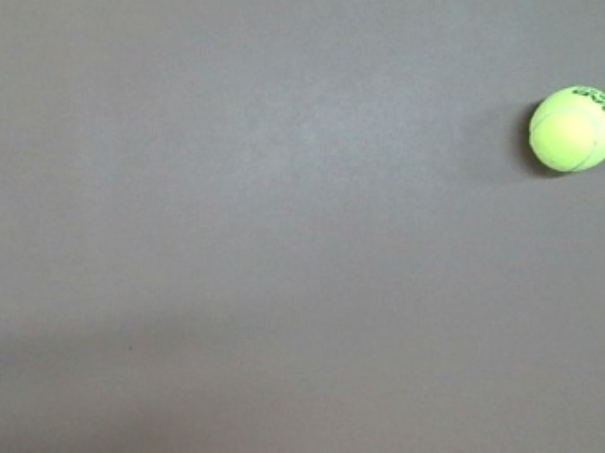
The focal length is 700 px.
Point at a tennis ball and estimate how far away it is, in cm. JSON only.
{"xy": [577, 123], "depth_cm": 54.0}
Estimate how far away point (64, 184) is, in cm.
60.7
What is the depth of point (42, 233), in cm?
61.4
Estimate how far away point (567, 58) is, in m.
0.585
